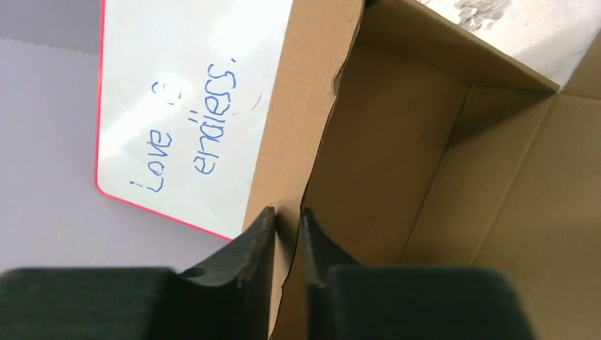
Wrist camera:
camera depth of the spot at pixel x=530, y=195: 21.8 cm
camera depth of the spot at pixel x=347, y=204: 23.0 cm
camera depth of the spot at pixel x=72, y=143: 56.3 cm
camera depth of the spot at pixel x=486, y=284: 3.4 cm
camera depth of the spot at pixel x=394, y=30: 15.0 cm
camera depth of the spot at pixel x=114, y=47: 46.4 cm
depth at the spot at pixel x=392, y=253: 29.2 cm
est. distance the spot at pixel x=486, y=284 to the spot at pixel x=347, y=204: 19.7 cm
